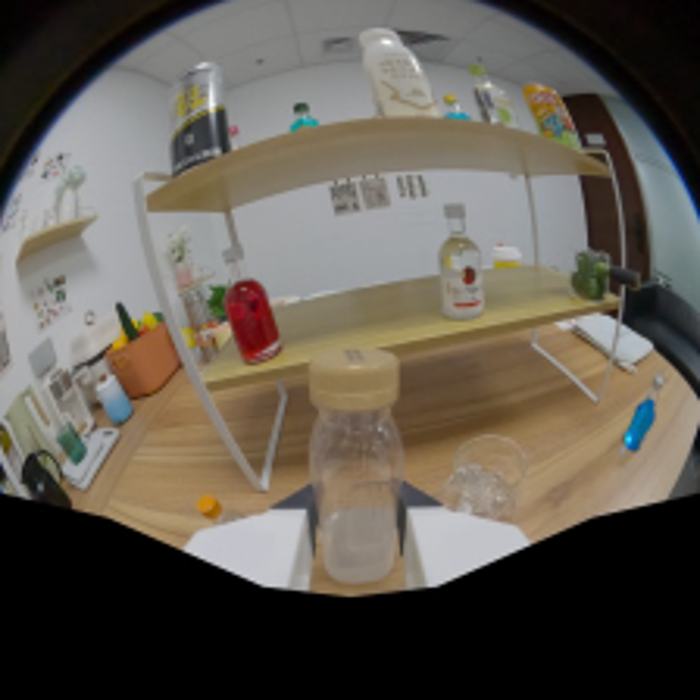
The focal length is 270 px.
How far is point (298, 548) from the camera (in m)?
0.071
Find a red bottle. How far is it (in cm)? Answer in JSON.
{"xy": [251, 320], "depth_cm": 20.9}
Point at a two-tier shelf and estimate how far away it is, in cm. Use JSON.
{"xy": [392, 314], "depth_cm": 26.7}
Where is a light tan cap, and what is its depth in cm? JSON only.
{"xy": [354, 376], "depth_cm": 8.7}
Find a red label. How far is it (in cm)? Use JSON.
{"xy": [460, 270], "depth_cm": 19.9}
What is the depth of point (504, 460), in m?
0.197
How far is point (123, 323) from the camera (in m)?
0.474
